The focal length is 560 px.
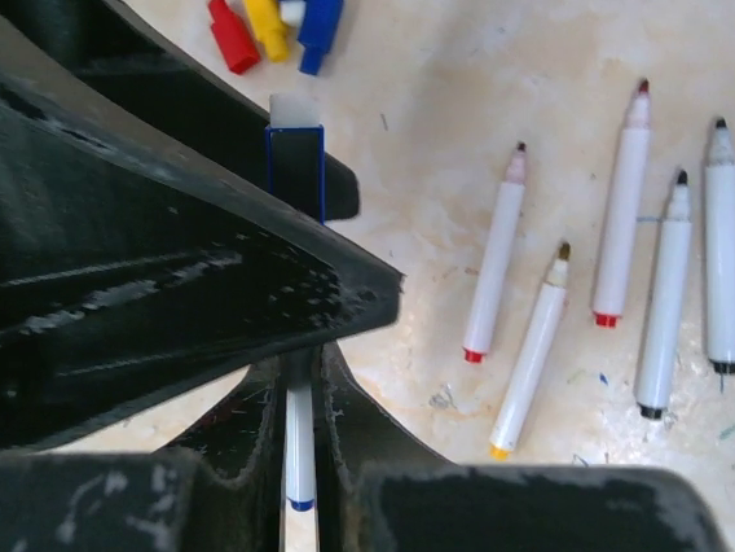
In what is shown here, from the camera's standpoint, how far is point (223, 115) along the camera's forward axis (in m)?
0.131

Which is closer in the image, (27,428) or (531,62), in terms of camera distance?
(27,428)

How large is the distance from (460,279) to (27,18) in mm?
172

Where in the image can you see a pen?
(299,436)

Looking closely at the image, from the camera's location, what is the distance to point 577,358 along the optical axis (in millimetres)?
222

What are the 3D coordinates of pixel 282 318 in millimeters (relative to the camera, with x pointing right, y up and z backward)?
(-17, -8, -107)

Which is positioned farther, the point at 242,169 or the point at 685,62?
the point at 685,62

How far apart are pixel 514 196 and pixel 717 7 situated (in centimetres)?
9.0

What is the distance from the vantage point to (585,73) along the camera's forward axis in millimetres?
212

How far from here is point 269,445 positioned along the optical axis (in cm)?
7.9

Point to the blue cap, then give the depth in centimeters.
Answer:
(295, 170), 12.5 centimeters

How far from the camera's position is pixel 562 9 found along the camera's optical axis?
212 mm

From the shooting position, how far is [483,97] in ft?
0.731

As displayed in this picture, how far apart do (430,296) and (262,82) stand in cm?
12.2

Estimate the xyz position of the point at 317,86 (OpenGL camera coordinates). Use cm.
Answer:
(-2.2, 8.3, -24.3)

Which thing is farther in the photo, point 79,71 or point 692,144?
point 692,144

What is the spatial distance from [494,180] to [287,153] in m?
0.122

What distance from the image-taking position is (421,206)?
0.768 feet

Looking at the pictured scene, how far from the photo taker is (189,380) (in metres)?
0.103
